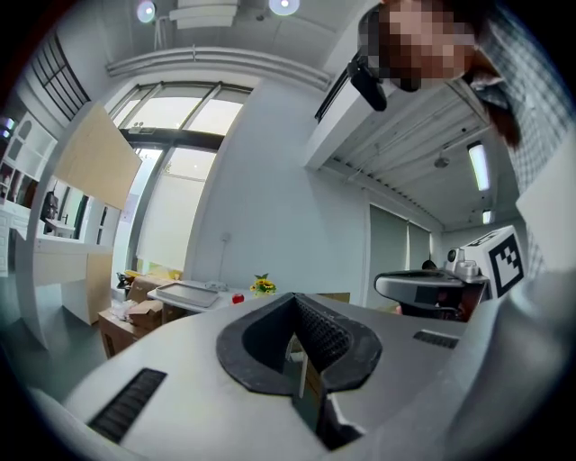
apple (x, y) - 237,298
the sunflowers at 264,284 depth beyond the point at 178,297 - 0.36m.
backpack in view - No.
camera-to-point at 404,246 distance - 2.57m.
tray position in the image - 186,294
